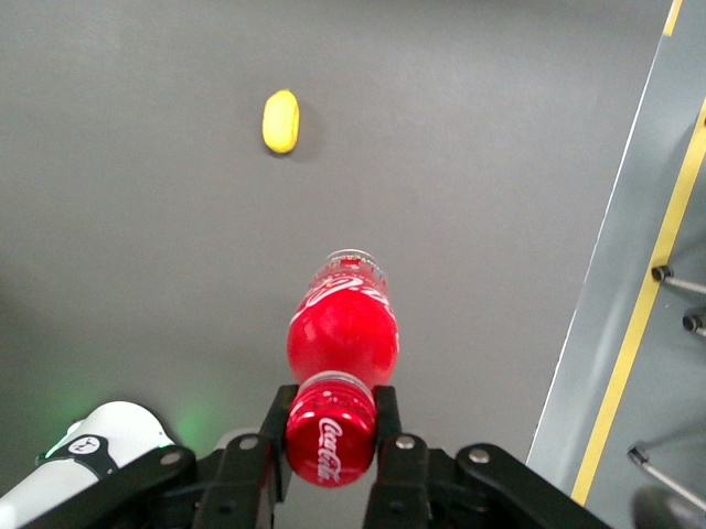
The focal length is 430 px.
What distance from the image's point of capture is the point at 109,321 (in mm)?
698

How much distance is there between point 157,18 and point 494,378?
766 millimetres

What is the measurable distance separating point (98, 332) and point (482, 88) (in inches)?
28.56

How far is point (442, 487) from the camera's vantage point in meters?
0.098

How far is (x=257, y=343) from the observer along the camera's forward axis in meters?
0.697

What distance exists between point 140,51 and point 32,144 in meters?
0.228

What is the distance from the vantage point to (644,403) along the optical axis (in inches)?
60.59

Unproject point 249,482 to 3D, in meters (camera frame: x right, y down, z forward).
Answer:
(-0.024, 0.048, 0.094)

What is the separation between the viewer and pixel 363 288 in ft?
0.605

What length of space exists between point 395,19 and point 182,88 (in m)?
0.335

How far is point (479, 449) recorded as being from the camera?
0.344 feet

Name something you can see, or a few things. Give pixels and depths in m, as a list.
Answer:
- coke bottle (344, 330): 0.163 m

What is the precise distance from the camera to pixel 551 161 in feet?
2.103

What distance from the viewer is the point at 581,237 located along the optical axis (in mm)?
657

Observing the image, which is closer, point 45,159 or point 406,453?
point 406,453

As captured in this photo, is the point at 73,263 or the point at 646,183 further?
the point at 646,183

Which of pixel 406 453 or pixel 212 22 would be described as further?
pixel 212 22

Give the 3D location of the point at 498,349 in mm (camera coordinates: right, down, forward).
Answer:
(227, 138, 688)
